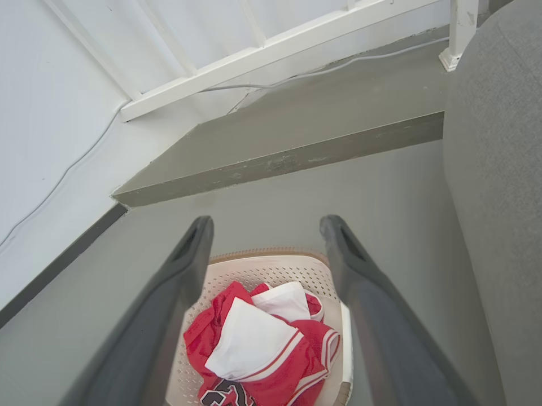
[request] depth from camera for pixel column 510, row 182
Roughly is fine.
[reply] About 9 in.
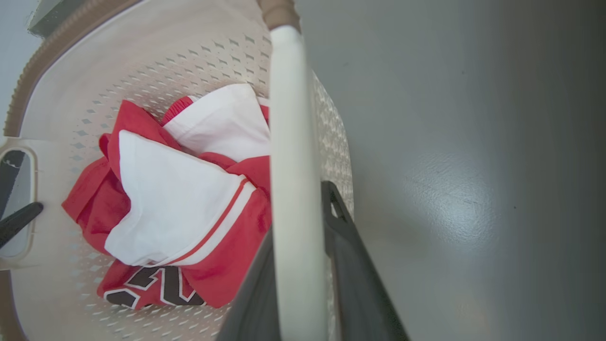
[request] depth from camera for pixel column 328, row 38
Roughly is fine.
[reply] About 9 in.
